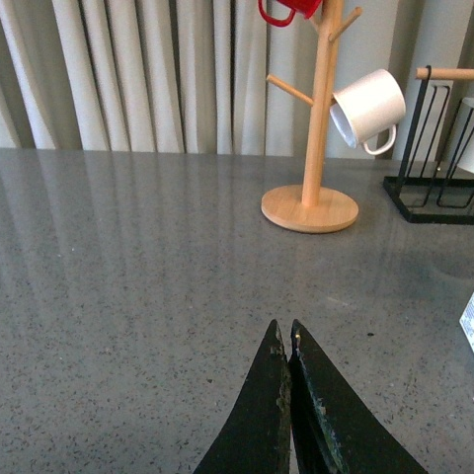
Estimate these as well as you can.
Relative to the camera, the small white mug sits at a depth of 44 cm.
